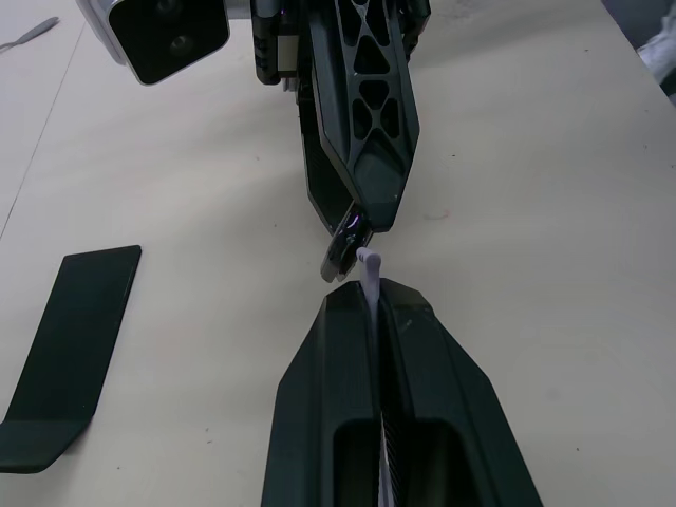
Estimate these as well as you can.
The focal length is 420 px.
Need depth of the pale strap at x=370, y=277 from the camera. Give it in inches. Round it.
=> 4 inches.
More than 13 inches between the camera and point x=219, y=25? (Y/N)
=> N.
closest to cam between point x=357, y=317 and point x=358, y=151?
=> Point x=357, y=317.
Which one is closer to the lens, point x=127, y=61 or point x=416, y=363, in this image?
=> Point x=416, y=363.
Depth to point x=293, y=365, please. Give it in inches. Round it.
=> 3 inches.
